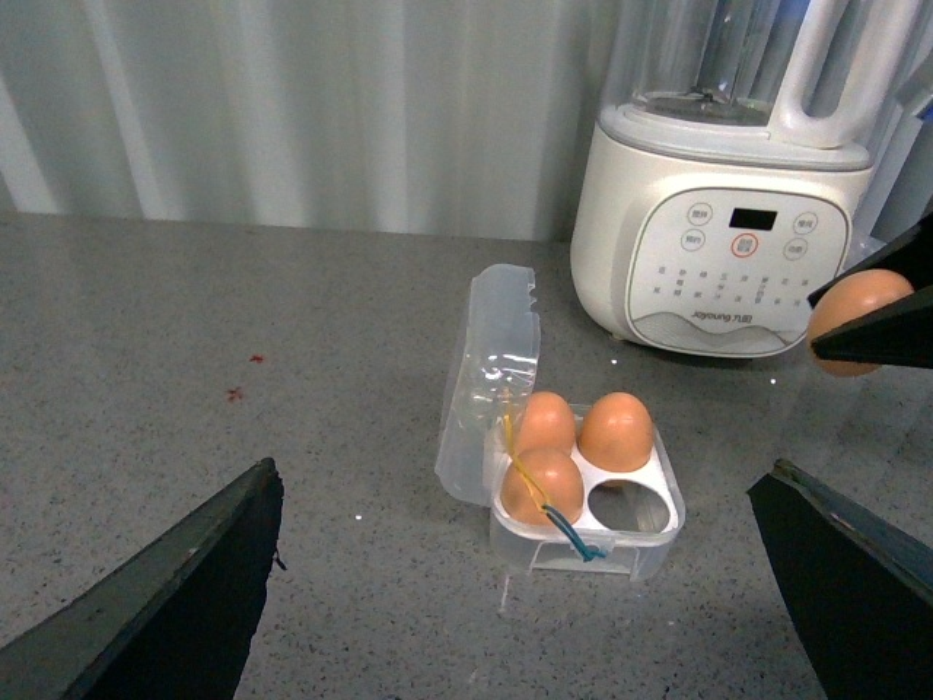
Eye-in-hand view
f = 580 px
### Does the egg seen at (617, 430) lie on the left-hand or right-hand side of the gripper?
right

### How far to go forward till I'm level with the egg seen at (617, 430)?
177 mm

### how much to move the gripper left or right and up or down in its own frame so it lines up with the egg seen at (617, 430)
74 mm to the right / 123 mm down

